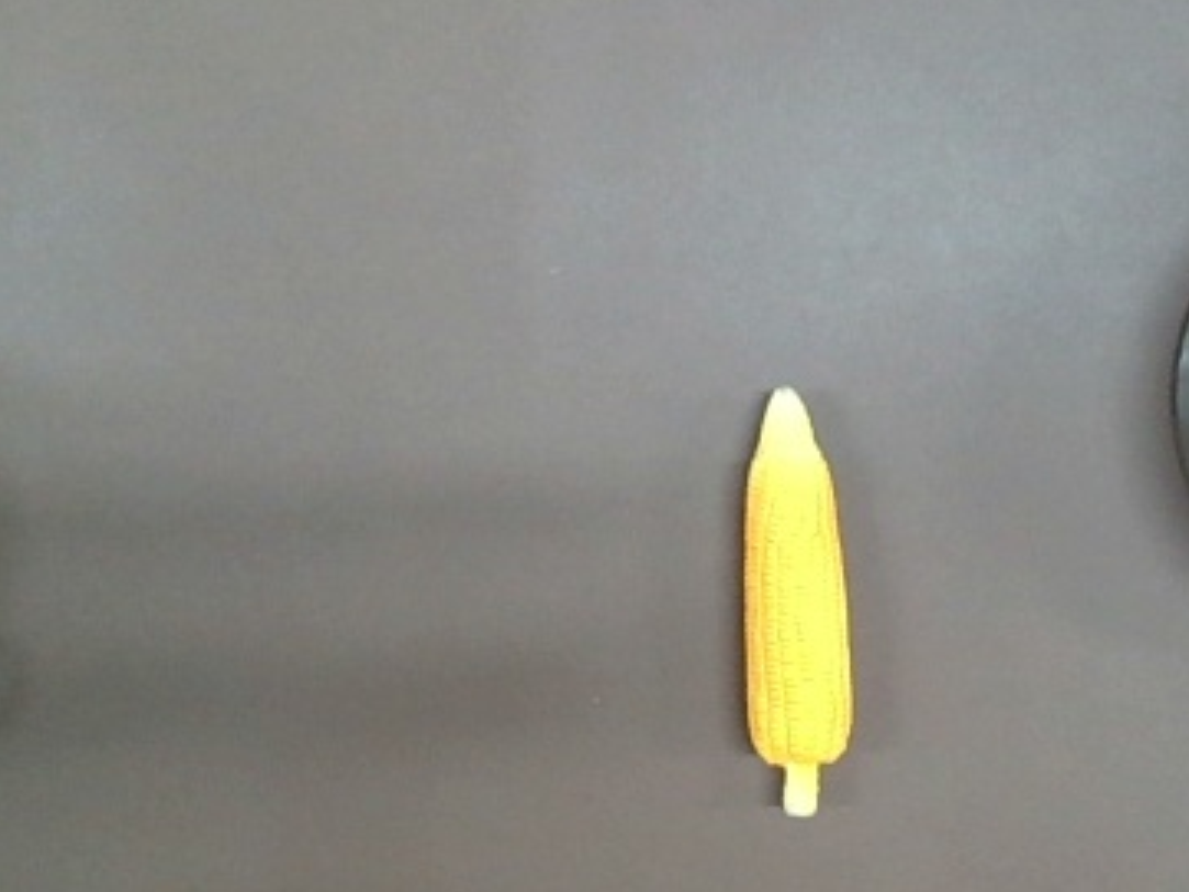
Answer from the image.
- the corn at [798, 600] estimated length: 210 millimeters
